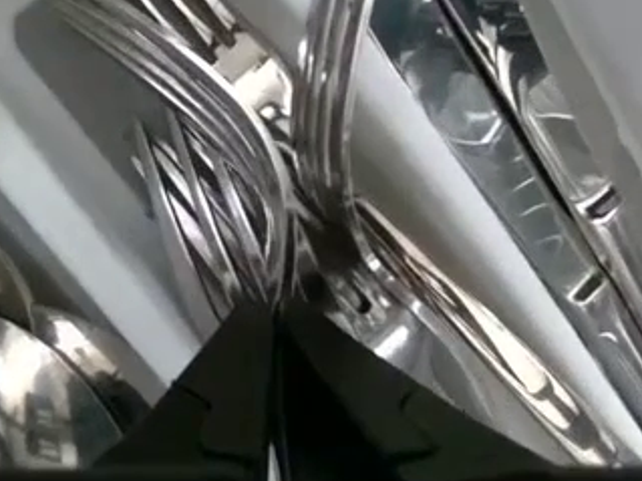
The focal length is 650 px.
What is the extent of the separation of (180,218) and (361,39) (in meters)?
0.049

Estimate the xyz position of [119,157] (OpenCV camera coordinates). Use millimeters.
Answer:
(-40, -16, 124)

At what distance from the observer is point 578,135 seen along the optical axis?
151 mm

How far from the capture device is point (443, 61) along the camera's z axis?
137 millimetres

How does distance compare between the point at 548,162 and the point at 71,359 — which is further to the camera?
the point at 548,162

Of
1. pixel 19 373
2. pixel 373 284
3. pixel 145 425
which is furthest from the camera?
pixel 373 284

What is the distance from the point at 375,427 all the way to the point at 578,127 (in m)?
0.107

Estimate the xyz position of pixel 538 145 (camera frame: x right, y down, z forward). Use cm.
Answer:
(4.4, -2.0, 14.7)

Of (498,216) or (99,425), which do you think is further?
(498,216)

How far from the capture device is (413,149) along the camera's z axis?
137 mm

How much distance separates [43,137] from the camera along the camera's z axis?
0.393ft

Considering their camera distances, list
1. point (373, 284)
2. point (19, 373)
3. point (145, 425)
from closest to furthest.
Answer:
point (145, 425)
point (19, 373)
point (373, 284)

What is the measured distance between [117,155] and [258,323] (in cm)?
5.1

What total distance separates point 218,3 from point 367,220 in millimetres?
51

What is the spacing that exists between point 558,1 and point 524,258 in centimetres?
5.6

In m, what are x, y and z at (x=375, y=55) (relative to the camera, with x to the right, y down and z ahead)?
(0.010, -0.036, 0.131)

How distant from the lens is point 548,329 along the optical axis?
150 millimetres

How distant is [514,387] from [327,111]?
0.229 ft

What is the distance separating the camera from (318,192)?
0.422 ft

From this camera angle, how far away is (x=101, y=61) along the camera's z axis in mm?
121

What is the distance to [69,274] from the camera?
12.4cm

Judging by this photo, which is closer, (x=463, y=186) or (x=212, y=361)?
(x=212, y=361)

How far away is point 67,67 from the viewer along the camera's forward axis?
11.9 centimetres
